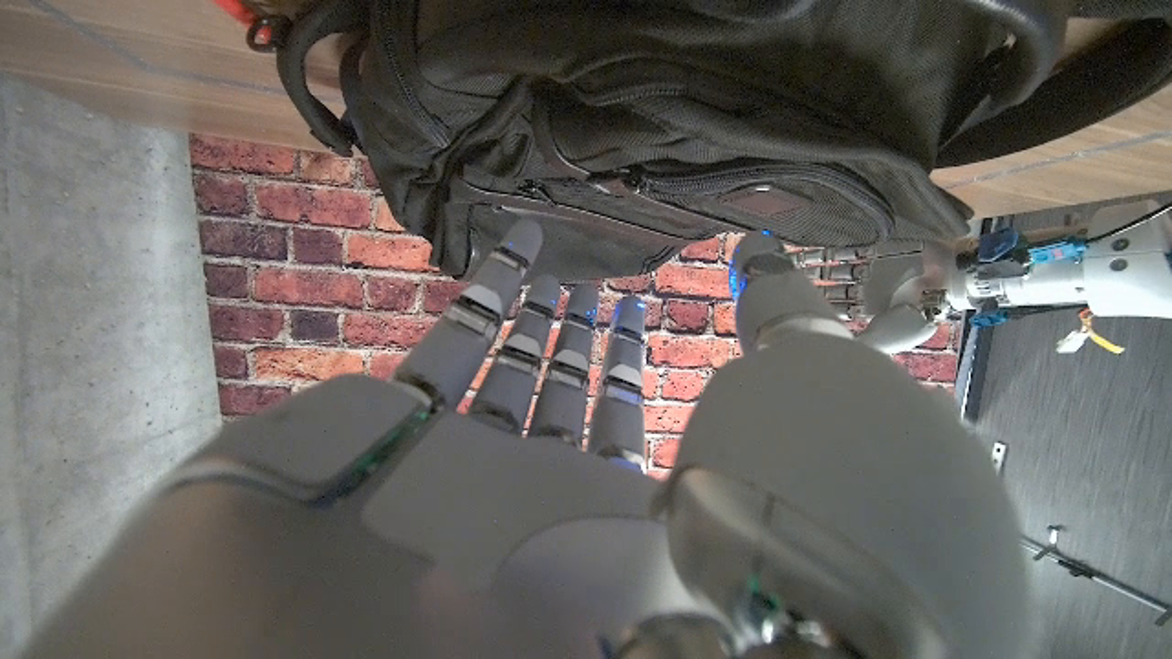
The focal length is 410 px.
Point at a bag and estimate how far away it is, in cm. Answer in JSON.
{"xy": [652, 125], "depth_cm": 15.7}
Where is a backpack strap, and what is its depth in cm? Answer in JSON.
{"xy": [306, 30], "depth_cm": 30.3}
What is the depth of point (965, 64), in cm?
18.3
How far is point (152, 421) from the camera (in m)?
0.763
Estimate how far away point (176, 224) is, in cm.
77.9
